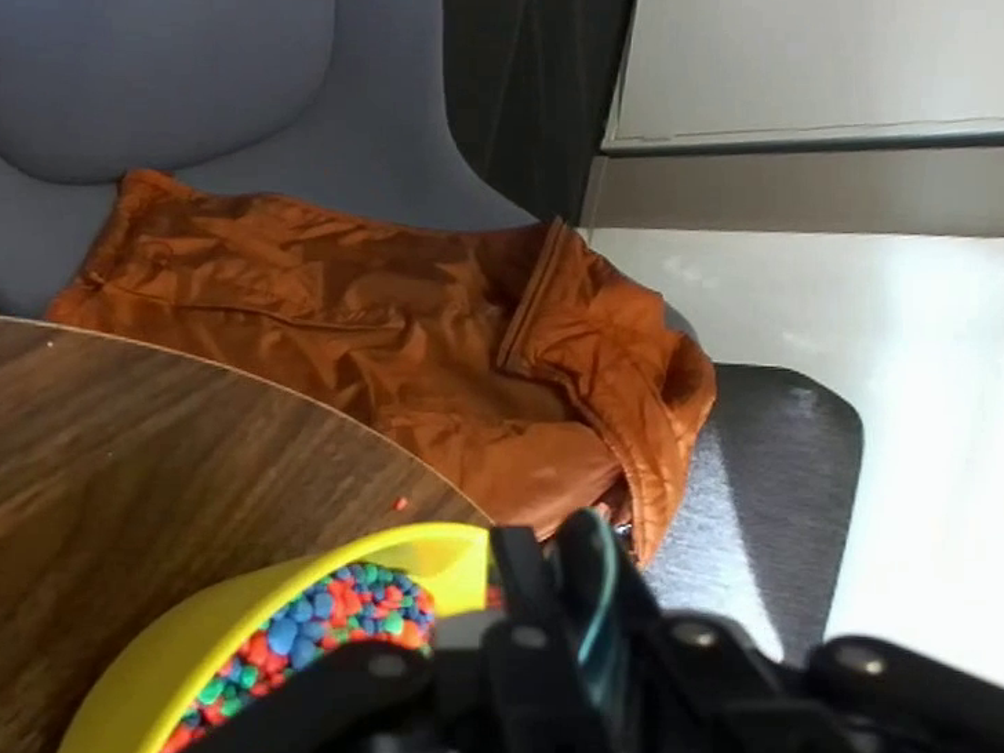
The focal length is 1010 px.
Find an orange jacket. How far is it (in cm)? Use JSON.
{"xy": [382, 323], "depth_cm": 86.4}
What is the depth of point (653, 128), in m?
2.15
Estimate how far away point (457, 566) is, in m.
0.28
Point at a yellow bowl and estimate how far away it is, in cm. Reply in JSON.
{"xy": [108, 704], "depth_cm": 22.7}
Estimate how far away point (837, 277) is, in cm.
180.5
